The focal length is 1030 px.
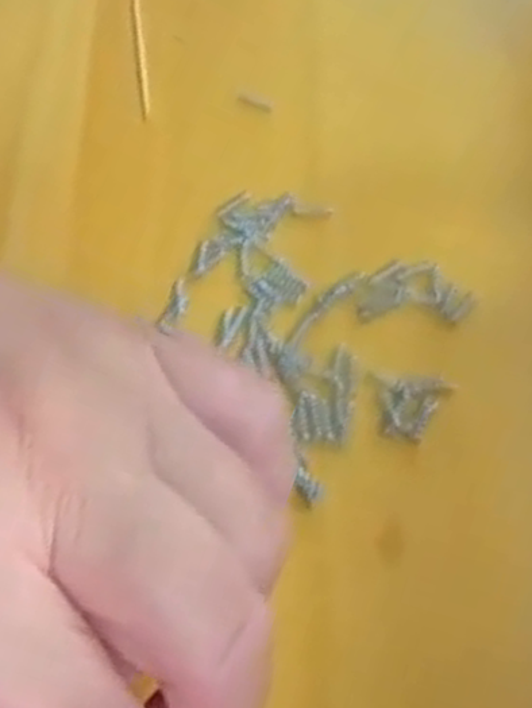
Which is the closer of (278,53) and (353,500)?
(353,500)

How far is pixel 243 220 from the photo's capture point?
283 millimetres

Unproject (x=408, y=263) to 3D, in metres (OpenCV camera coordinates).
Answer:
(0.039, -0.025, 0.279)

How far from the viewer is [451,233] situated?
0.957ft

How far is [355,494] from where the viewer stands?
242 mm

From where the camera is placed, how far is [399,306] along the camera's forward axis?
0.271 meters

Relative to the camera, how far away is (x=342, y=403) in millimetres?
252

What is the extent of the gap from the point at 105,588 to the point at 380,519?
9.6 centimetres

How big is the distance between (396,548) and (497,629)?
28mm

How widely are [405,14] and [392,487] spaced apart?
0.572 ft

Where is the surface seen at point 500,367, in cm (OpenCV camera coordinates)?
(6.1, 0.3, 26.8)

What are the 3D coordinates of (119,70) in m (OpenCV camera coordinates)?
(-0.047, -0.091, 0.325)

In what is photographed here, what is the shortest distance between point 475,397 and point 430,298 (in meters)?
0.029

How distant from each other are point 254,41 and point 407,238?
0.088 metres

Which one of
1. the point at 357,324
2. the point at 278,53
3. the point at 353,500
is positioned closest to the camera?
the point at 353,500

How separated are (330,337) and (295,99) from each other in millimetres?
89

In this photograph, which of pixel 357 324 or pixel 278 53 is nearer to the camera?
pixel 357 324

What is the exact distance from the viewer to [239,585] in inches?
6.58

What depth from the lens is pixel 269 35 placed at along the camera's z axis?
0.326 m

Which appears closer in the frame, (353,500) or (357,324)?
(353,500)

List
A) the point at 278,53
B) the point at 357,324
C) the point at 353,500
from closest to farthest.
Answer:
1. the point at 353,500
2. the point at 357,324
3. the point at 278,53

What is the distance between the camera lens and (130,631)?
16.1 centimetres

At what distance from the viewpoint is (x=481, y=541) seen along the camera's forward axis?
24.3 cm
